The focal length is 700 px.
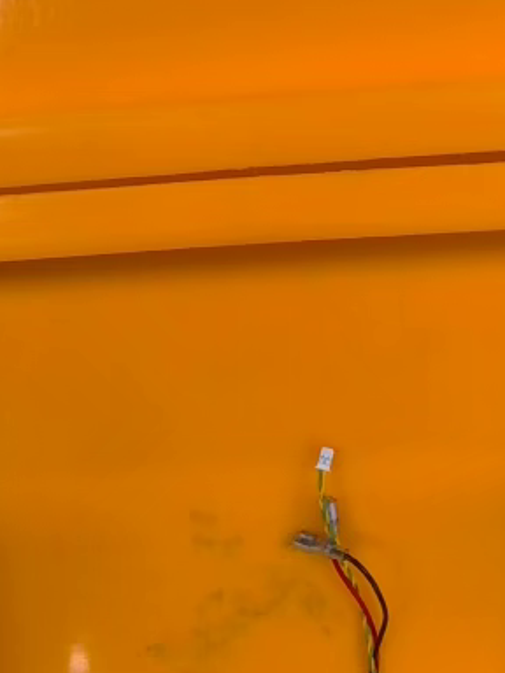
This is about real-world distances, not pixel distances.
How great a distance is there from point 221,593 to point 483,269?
5.99 inches

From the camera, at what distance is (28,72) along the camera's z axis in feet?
0.720

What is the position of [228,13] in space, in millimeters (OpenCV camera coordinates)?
(-7, -94, 214)

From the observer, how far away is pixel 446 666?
265 mm

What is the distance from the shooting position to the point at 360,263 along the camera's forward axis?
0.755ft

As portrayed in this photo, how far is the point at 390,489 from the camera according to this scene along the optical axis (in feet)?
0.813

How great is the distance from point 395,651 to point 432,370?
117 mm

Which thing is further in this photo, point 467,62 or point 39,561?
point 39,561

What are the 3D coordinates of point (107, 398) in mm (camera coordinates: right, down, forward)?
(-51, 22, 242)

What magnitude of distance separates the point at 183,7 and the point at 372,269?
0.096 metres

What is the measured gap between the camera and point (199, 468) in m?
0.247

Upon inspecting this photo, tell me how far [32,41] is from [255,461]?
0.151 metres

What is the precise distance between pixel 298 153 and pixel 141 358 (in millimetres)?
104

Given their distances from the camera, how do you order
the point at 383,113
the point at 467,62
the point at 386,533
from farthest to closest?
the point at 386,533
the point at 467,62
the point at 383,113

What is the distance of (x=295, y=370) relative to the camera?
0.238m

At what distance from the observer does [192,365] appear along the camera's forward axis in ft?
0.783

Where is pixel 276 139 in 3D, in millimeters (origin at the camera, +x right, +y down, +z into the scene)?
(5, -43, 160)

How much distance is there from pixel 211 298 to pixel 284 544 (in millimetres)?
96

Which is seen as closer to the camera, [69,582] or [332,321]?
[332,321]

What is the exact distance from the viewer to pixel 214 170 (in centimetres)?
16.2

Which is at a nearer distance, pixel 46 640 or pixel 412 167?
pixel 412 167

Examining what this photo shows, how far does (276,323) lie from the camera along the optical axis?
23.5 centimetres

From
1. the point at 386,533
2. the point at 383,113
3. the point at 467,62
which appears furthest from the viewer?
the point at 386,533
